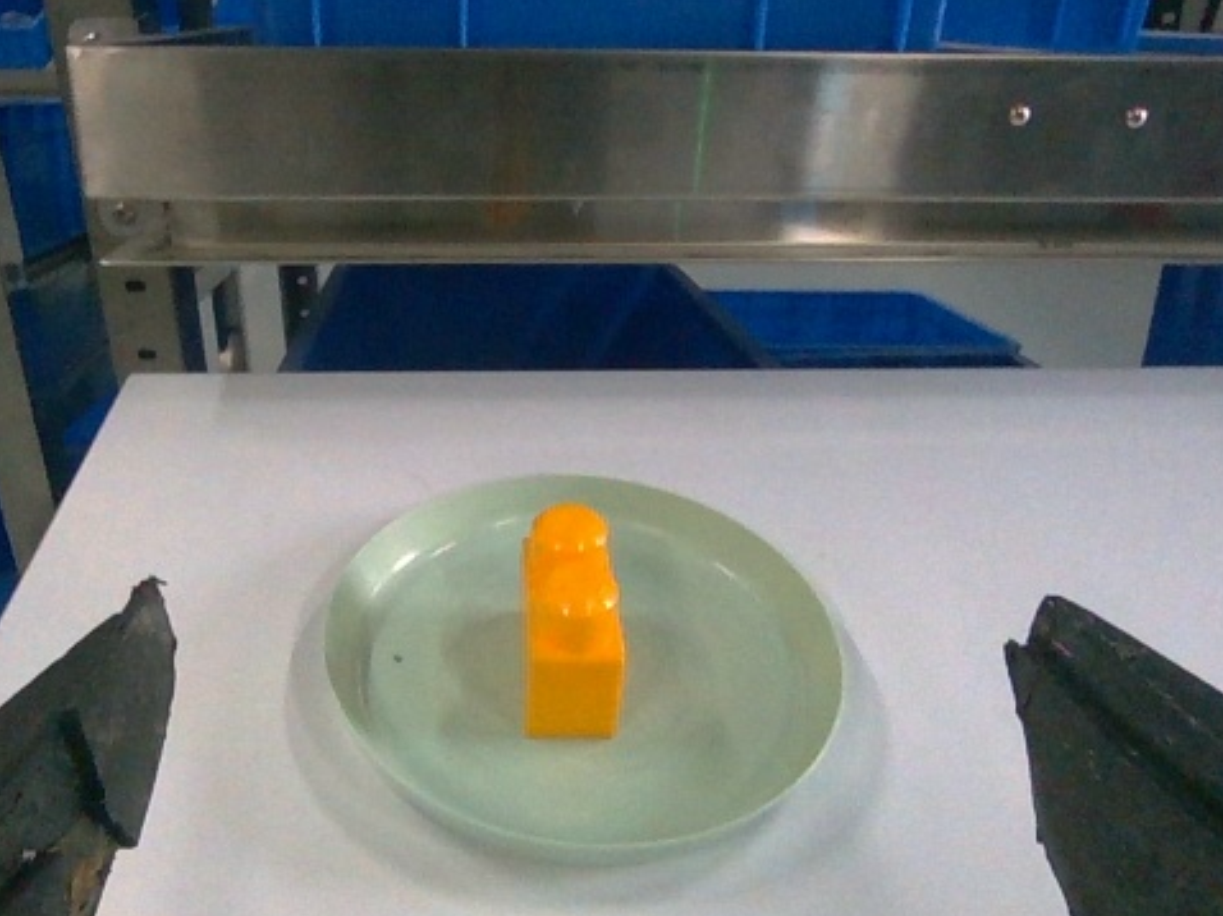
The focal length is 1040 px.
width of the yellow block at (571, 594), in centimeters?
3.0 centimeters
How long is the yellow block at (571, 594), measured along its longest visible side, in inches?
3.0 inches
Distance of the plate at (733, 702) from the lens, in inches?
14.1 inches
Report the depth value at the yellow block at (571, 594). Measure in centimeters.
32.3 centimeters
